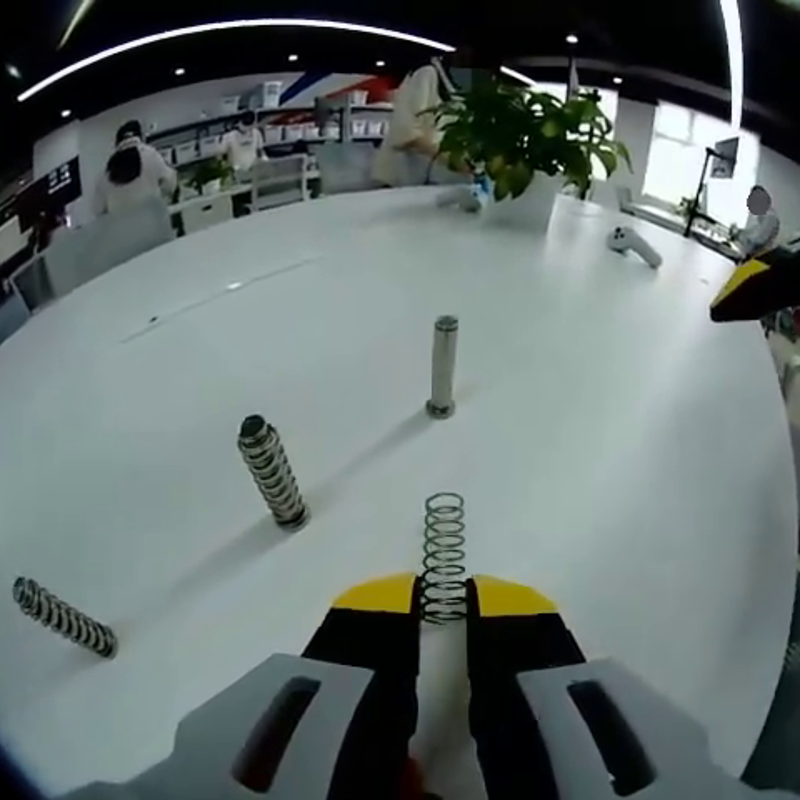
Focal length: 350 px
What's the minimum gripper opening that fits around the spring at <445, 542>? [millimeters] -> 17 mm
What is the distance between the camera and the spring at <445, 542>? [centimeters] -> 14.5 cm
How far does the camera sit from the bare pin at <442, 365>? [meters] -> 0.181 m
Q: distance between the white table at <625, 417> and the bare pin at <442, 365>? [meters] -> 0.130 m
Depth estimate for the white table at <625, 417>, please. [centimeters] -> 21.6 cm
